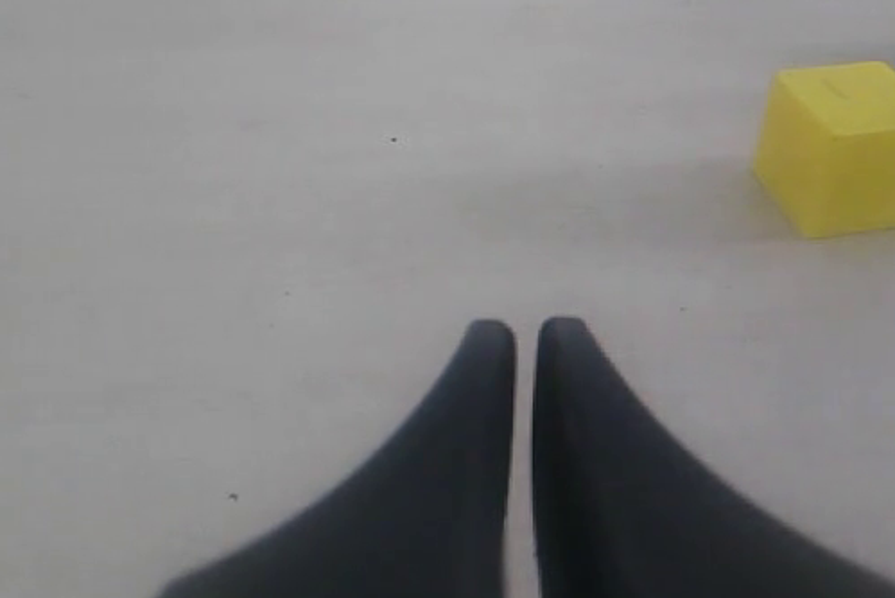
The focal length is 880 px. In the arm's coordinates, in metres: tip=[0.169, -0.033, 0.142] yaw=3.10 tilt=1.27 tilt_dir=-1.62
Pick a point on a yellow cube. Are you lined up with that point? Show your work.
Yellow cube: at (852, 148)
Where the gripper would land if lowered straight down: below the picture
Offset right in the picture ≈ 0.143 m
Offset up in the picture ≈ 0.246 m
Picture right, in the arm's axes = (cos(yaw), sin(yaw)) = (cos(3.10), sin(3.10)) = (-0.999, 0.042)
Picture up, in the arm's axes = (-sin(yaw), cos(yaw)) = (-0.042, -0.999)
Move = offset right · picture right + offset up · picture up = 0.143 · (-0.999, 0.042) + 0.246 · (-0.042, -0.999) = (-0.153, -0.240) m
Target = tip + move = (0.169, -0.033) + (-0.153, -0.240) = (0.016, -0.273) m
Distance to move = √((-0.153)² + (-0.240)²) = 0.285 m
Lined up (within 0.02 m)? 0.285 ≥ 0.02, so no
